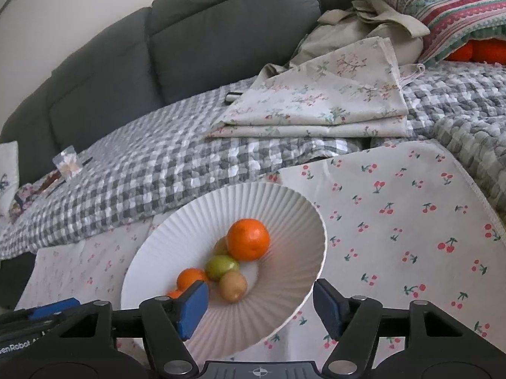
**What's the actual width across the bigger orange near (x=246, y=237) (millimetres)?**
roughly 41 millimetres

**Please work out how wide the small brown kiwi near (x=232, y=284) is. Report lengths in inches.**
1.0 inches, roughly.

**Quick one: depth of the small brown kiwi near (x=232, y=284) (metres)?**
0.242 metres from the camera.

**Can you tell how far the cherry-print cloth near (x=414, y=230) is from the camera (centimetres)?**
Estimated at 22.4 centimetres.

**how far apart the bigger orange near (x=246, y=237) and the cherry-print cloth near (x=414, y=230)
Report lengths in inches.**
The distance is about 6.0 inches.

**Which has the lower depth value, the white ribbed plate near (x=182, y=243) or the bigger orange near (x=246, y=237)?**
Looks like the bigger orange.

